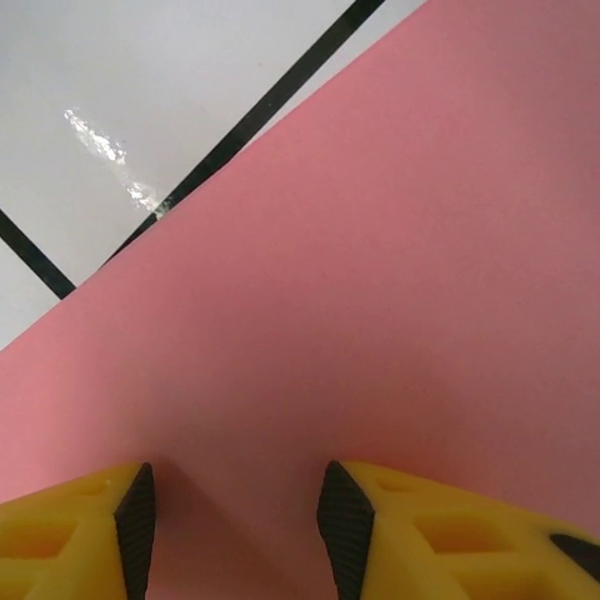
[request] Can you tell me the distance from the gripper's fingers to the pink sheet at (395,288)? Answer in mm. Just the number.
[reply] 47
